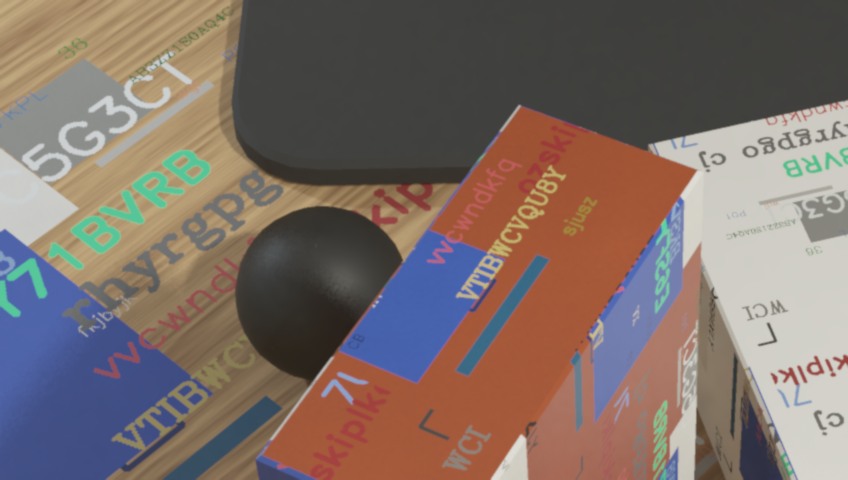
Query: Work out which of the ball at pixel 311,284 and the spot at 637,273 is closer to the camera.
Result: Pretty sure it's the spot at 637,273.
Query: Compute the norm of the vector from the ball at pixel 311,284 to the spot at 823,201. Answer in mm.
Result: About 121 mm.
Query: does the spot at 823,201 sit closer to the lens than the spot at 395,89 does
Write 1 for yes and 0 for no.
Result: 1
Query: How far into the scene is the spot at 642,335, counting from the camera? Answer in mm.
Result: Around 449 mm.
Query: I want to know how far the spot at 395,89 is from the spot at 685,473. Answer in mm.
Result: Estimated: 200 mm.
Query: Going by depth from the camera, is the spot at 717,91 the nearer one relative to the spot at 744,454? Write 1 for yes and 0 for no.
Result: 0
